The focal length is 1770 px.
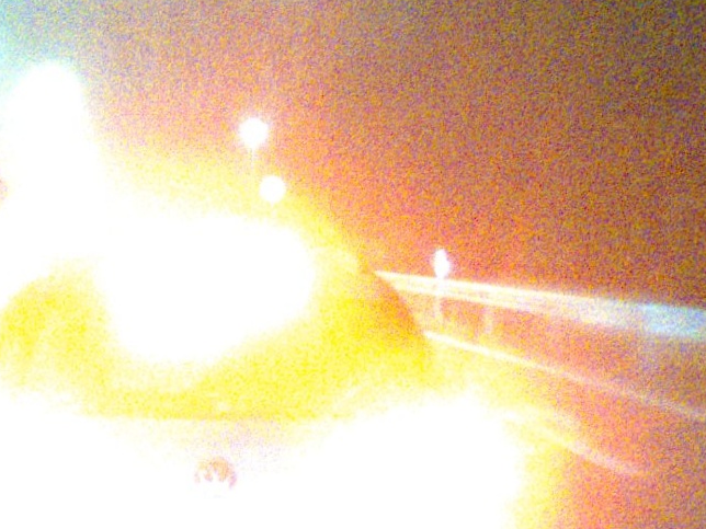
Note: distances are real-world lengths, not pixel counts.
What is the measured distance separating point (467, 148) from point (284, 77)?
49.7m

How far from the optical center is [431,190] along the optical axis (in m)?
58.5

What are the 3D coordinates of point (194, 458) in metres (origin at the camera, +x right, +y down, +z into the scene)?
(-0.41, 0.48, 4.62)

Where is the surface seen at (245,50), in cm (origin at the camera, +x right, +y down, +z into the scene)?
(-29, -55, 481)

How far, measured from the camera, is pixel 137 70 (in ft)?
15.7

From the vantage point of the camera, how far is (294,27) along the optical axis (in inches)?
186

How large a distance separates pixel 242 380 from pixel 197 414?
15cm

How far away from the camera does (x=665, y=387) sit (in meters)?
17.9

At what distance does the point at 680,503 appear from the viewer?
10646 millimetres

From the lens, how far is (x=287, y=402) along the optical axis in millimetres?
4665

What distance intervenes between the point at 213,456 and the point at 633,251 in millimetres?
32224

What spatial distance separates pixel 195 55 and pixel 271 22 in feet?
0.87

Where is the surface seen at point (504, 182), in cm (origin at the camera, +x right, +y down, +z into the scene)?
(412, -216, 4922)

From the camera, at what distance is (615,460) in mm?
12680

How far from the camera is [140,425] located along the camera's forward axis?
4.65 metres

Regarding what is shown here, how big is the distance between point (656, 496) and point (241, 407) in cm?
677

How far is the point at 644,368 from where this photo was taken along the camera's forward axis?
789 inches

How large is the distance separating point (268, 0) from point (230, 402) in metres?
1.03
